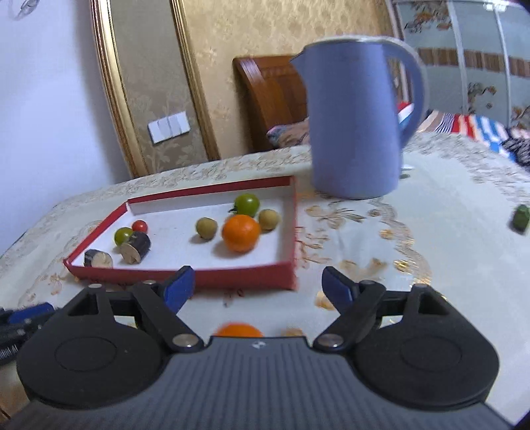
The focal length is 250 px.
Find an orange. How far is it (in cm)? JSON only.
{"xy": [241, 230], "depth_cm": 27.2}
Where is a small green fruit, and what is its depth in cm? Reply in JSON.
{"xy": [207, 226], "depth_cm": 31.2}
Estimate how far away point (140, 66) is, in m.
0.823
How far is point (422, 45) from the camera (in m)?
2.211
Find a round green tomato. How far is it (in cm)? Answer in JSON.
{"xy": [122, 233], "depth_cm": 33.1}
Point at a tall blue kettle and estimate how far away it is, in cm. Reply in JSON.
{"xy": [357, 136], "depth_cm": 31.1}
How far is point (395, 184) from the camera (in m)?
0.346
